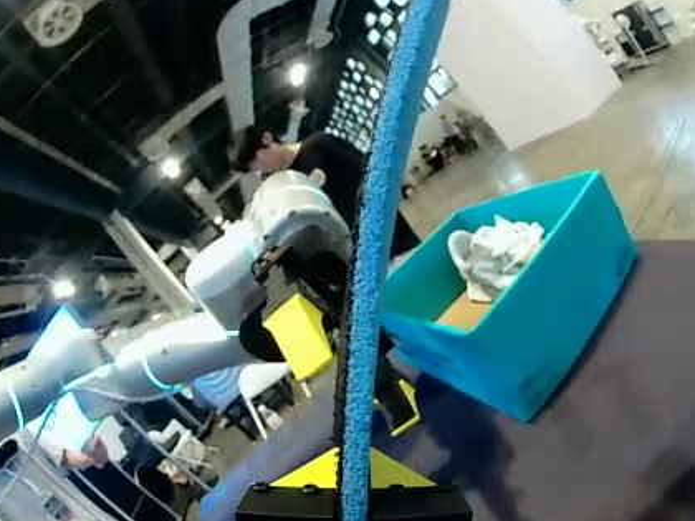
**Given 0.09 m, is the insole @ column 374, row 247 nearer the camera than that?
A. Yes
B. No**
A

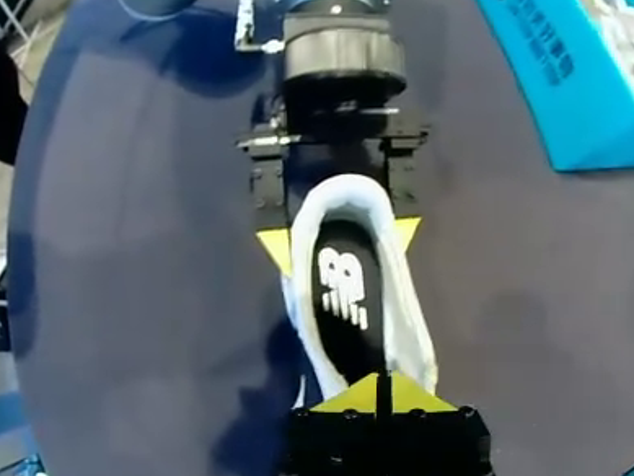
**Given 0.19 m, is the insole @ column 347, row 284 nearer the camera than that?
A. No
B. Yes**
A

